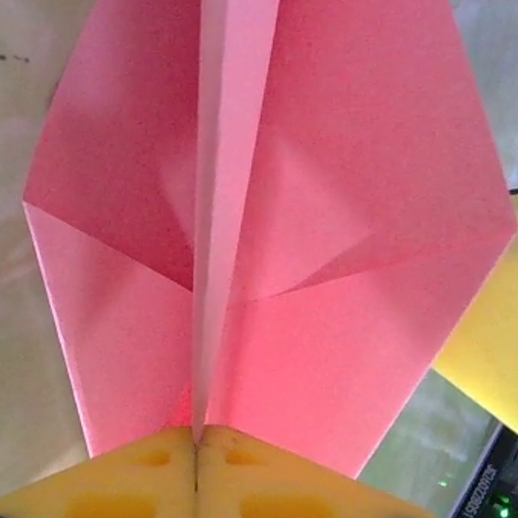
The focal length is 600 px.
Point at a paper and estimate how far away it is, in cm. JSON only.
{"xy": [262, 230], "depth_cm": 9.8}
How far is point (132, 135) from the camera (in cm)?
8.5
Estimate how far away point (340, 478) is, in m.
0.073
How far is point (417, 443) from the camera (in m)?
0.251
